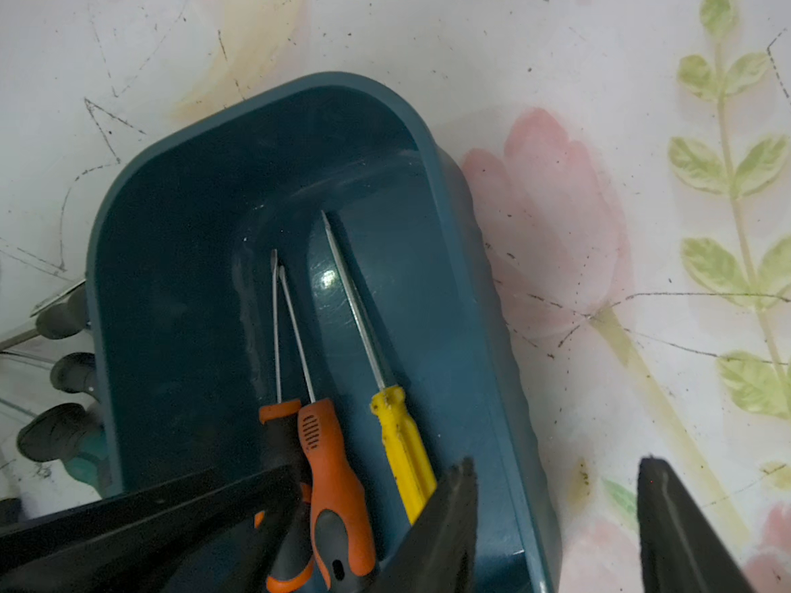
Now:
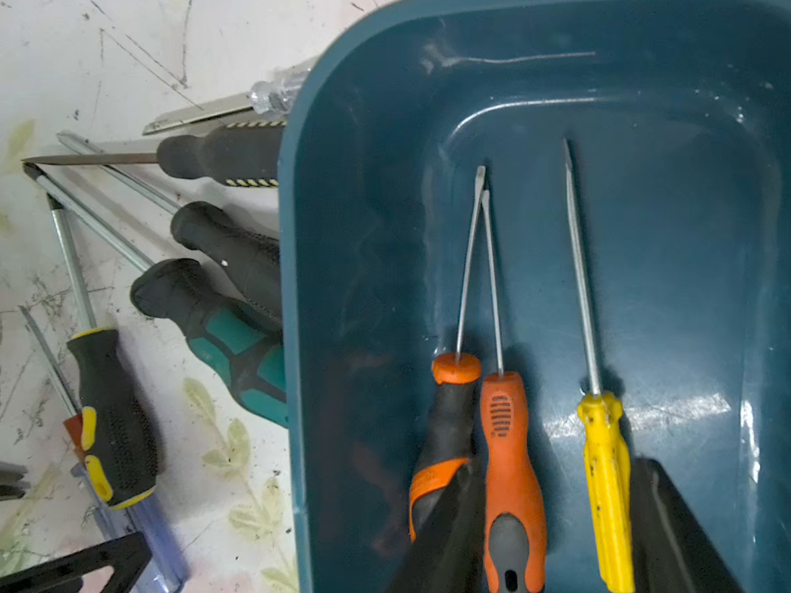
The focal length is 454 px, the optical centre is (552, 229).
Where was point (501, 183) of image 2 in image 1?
[292, 258]
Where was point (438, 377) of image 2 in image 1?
[263, 418]
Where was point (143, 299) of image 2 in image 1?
[28, 445]
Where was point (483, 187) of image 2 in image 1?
[278, 264]
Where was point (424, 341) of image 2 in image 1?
[256, 402]
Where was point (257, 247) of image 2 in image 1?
hidden
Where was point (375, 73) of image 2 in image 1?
[150, 201]
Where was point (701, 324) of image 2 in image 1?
[448, 308]
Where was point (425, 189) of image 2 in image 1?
[237, 280]
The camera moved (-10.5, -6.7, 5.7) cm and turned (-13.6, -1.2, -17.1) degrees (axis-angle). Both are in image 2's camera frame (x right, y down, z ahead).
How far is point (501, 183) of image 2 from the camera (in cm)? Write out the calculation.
Same point in image 1: (292, 258)
Lens distortion: small
With the camera's turn undone = (292, 258) rotated by (13.6, 1.2, 17.1) degrees = (315, 72)
Shift in x = 315 - 501 = -186 px
Pixels from centre = 315 - 552 = -237 px
Depth = (focal length * move right - pixels from centre * move ahead) / shift = (454 * (-10.5) - (-237) * 5.7) / (-186) = (-4767 - (-1350.9)) / (-186) = -3416.1 / (-186) = 18.4 cm
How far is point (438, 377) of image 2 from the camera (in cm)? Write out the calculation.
Same point in image 1: (263, 418)
Lens distortion: small, but non-square pixels can throw off triangulation
Estimated depth ≈ 17.9 cm
